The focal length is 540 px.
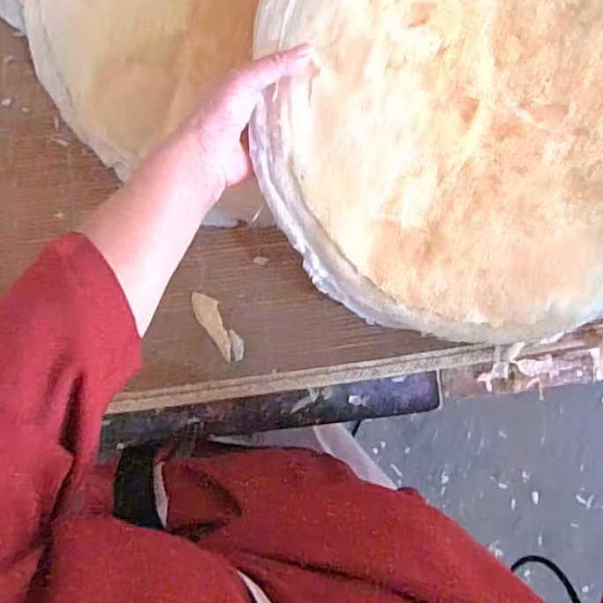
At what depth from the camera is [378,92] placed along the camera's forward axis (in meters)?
0.392

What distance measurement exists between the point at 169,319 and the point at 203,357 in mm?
43

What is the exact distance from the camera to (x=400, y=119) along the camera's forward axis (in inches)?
15.59

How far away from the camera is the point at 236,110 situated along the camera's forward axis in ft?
1.226

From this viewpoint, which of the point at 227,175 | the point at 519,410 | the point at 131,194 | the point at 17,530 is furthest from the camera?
the point at 519,410

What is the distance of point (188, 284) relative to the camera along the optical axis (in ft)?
1.539

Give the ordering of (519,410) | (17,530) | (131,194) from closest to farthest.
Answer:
(17,530) → (131,194) → (519,410)

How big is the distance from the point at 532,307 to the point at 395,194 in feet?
0.460

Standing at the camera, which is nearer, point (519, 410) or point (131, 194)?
point (131, 194)

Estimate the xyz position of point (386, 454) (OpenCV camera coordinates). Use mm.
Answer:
(204, 355, 1303)

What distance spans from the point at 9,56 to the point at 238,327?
0.310 meters

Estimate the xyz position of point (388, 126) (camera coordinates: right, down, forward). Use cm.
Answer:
(6.7, -13.3, 39.6)

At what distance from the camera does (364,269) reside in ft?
1.340

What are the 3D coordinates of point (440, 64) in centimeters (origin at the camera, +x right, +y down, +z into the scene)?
(11.0, -18.7, 40.2)

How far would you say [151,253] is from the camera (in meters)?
0.347

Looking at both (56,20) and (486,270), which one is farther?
(56,20)

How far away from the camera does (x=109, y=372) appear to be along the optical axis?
0.316 m

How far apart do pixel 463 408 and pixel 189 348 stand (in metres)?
0.979

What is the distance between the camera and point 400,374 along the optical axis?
1.537 ft

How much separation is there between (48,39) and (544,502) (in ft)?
4.470

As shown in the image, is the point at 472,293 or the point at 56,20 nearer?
the point at 472,293

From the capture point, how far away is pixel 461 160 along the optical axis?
40.6cm

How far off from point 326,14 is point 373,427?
1065 millimetres
